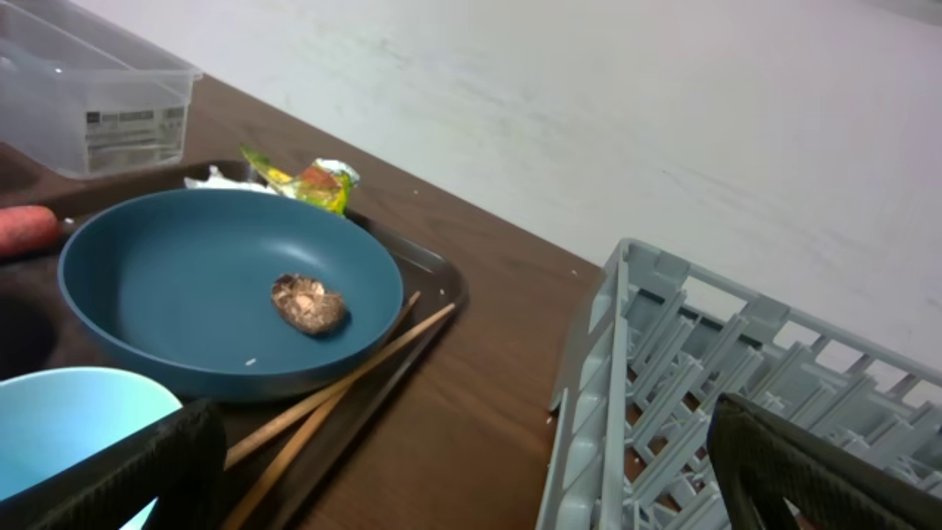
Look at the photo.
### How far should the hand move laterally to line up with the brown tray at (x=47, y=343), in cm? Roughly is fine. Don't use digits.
Left: twenty-four centimetres

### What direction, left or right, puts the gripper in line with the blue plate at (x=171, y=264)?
Left

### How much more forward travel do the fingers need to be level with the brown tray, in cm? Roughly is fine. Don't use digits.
Fifteen centimetres

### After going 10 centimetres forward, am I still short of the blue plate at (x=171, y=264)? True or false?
True

